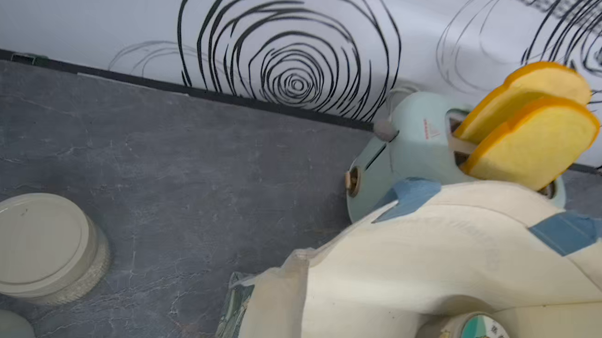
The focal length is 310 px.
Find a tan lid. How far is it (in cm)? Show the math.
Position in the image: (29, 251)
Edges: (10, 198), (45, 292)
Apparent span = √((45 - 10)² + (292 - 198)²) = 100 px
True span ≈ 8.1 cm
Distance from the camera = focal length · true span / apparent span = 310 · 8.1 / 100 = 25.1 cm
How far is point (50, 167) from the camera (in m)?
0.341
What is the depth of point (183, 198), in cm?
37.7
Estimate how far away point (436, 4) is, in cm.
39.1
